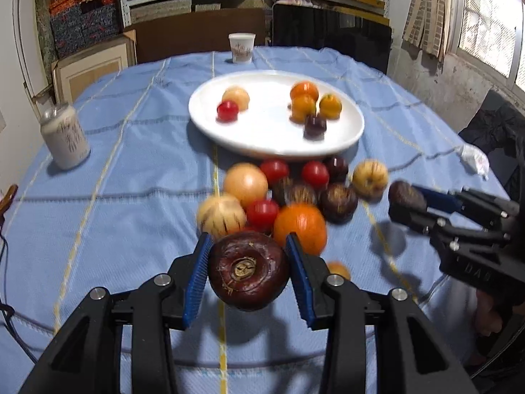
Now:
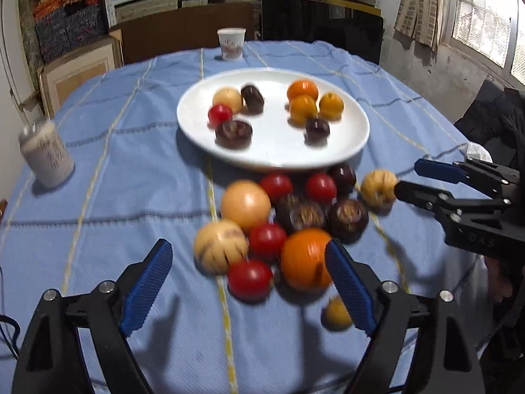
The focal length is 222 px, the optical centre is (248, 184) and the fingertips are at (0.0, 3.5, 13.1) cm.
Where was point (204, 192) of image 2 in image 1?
[209, 174]
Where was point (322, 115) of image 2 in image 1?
[322, 114]
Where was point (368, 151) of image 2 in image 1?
[362, 147]
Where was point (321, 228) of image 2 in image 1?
[312, 206]
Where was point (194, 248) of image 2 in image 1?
[197, 219]
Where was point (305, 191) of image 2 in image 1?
[300, 175]
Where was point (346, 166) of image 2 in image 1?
[340, 158]
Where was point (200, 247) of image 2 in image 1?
[202, 215]
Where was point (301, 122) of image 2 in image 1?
[301, 119]
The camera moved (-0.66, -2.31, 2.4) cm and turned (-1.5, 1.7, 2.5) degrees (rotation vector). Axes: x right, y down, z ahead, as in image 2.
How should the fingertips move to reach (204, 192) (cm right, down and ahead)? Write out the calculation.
In image 1: (209, 174)
Lens distortion: small
Corrected for the turn = (209, 174) rotated by (1.5, -1.7, -2.5) degrees = (202, 170)
Shift in y = 170 - 192 = -22 px
Pixels from centre = 170 - 184 = -14 px
Depth = (focal length * move down - pixels from centre * move ahead) / shift = (222 * (-2.31) - (-14) * 2.4) / (-22) = (-512.82 - (-33.6)) / (-22) = -479.22 / (-22) = 21.8 cm
Right of the camera = (x - centre x) * depth / focal length = (204 - 248) * 21.8 / 222 = -4.3 cm
Down from the camera = (y - centre y) * depth / focal length = (192 - 184) * 21.8 / 222 = 0.8 cm
Offset = (right, down, depth) - fingertips = (-4.3, 0.8, 21.8) - (0.0, 3.5, 13.1) = (-4.3, -2.7, 8.7) cm
If I closed now, would that point be between the fingertips? no
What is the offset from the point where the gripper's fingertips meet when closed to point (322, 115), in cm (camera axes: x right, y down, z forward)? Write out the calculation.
In image 1: (322, 114)
Lens distortion: small
Corrected for the turn = (322, 114) rotated by (1.5, -1.7, -2.5) degrees = (312, 105)
Shift in x = 312 - 322 = -10 px
Pixels from centre = 312 - 248 = 64 px
Depth = (focal length * move right - pixels from centre * move ahead) / shift = (222 * (-0.66) - 64 * 2.4) / (-10) = (-146.52 - 153.6) / (-10) = -300.12 / (-10) = 30.0 cm
Right of the camera ~ 11.0 cm
Down from the camera ~ -10.1 cm
Offset = (right, down, depth) - fingertips = (11.0, -10.1, 30.0) - (0.0, 3.5, 13.1) = (11.0, -13.6, 16.9) cm
If I closed now, would that point be between the fingertips? no
